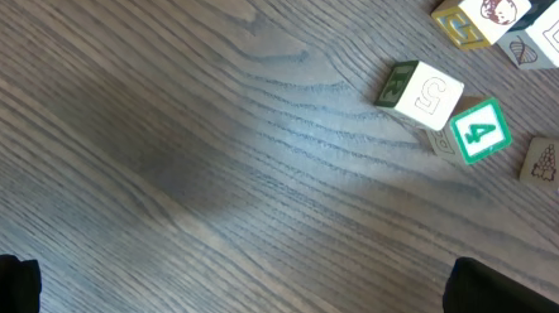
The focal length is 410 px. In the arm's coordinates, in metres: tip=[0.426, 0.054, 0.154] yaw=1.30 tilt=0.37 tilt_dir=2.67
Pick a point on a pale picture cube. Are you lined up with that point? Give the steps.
Pale picture cube: pixel (555, 29)
Going straight down, the gripper lands at: (204, 167)
Error right in the image ≈ 0.192 m
Error up in the image ≈ 0.082 m
Image right, in the arm's axes = (cos(yaw), sin(yaw)) = (cos(1.30), sin(1.30)) = (0.267, 0.964)
Image up, in the arm's axes = (-sin(yaw), cos(yaw)) = (-0.964, 0.267)
Move = error right × image right + error up × image up = 0.192 × (0.267, 0.964) + 0.082 × (-0.964, 0.267) = (-0.028, 0.207) m
Target = tip + move = (0.426, 0.054) + (-0.028, 0.207) = (0.398, 0.261) m
Distance to move = √((-0.028)² + 0.207²) = 0.209 m
Lined up (within 0.02 m)? 0.209 ≥ 0.02, so no
